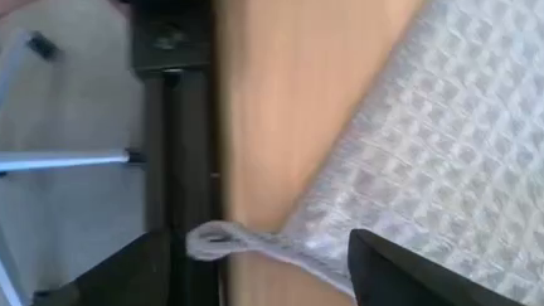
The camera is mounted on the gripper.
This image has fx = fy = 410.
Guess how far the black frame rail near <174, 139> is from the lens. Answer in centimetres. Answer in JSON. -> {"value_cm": 11.8}
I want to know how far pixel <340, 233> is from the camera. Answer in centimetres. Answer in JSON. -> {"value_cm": 11.6}
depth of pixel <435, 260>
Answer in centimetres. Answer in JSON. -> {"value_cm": 11.6}
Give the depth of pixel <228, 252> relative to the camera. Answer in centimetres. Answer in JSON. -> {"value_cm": 10.9}
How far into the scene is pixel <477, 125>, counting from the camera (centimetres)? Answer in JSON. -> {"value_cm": 12.3}
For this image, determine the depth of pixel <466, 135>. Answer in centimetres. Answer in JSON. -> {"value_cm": 12.2}
